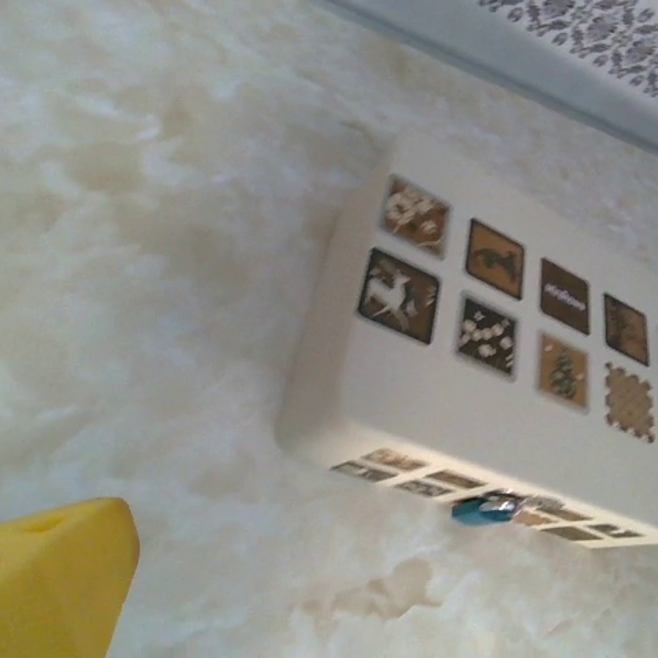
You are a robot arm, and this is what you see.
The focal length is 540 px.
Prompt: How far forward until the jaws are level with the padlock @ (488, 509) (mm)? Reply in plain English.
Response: The padlock @ (488, 509) lies ahead of the gripper tips, along the gripper axis, by 147 mm.

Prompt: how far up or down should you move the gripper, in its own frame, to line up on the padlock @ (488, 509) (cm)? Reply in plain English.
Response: For the arm to point straight at the padlock @ (488, 509), its up/down shift in the gripper frame is 13.8 cm down.

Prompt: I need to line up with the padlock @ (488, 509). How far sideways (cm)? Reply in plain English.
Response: Seen from the wrist camera, the padlock @ (488, 509) is offset from the fingertips by 4.5 cm to the right.

